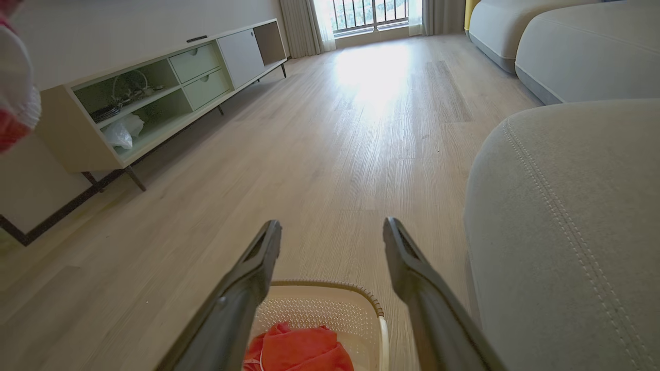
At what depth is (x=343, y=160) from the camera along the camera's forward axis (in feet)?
3.447

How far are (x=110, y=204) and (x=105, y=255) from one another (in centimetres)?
41.6

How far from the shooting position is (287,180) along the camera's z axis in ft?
3.326

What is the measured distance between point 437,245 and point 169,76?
1480 millimetres

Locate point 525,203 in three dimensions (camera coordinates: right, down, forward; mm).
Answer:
(237, 22, 304)

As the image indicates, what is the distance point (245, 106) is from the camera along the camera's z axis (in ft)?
6.607

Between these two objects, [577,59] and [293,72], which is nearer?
[577,59]

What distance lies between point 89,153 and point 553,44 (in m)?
1.920

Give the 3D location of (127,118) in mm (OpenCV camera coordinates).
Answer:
(-957, -320, 1193)

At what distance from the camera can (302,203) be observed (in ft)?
2.871

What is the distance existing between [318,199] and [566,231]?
68.8cm

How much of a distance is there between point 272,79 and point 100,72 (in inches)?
69.29

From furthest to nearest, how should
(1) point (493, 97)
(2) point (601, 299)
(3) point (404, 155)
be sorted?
(1) point (493, 97) > (3) point (404, 155) > (2) point (601, 299)

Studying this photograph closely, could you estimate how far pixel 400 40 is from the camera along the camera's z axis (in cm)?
296.2

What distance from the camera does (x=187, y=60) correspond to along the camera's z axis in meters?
1.389

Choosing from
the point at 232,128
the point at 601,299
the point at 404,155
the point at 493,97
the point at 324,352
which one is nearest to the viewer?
the point at 601,299

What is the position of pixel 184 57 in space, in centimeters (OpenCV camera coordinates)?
(-78.6, -69.4, 136.9)

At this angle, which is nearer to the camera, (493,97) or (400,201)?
(400,201)

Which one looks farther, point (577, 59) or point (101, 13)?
point (101, 13)

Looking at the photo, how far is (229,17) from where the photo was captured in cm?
224.2

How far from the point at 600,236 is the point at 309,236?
615mm

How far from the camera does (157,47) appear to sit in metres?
1.575

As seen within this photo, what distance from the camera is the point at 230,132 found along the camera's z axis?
1.608 m
